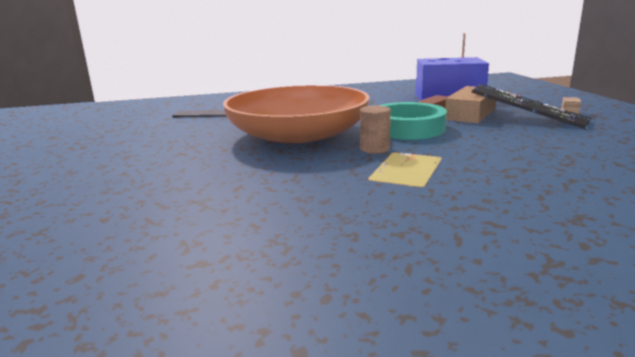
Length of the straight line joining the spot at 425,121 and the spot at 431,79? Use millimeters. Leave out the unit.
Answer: 201
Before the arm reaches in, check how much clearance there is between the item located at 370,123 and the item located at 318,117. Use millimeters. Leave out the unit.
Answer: 7
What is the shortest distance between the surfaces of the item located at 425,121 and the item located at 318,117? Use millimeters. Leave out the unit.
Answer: 10
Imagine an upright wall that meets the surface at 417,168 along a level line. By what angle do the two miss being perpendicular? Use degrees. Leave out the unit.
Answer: 0
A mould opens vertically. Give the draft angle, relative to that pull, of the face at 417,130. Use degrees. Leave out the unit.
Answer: 0
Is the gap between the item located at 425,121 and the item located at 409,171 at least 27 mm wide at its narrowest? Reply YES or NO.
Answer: YES
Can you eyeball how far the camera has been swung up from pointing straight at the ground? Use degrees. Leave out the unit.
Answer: 68
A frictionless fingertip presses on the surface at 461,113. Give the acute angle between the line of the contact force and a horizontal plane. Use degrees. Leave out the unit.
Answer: 0
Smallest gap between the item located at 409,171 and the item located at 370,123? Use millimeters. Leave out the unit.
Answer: 9
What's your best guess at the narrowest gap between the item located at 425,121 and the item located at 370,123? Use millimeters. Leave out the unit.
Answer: 31
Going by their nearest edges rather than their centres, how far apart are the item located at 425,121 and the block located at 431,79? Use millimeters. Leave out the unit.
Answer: 109
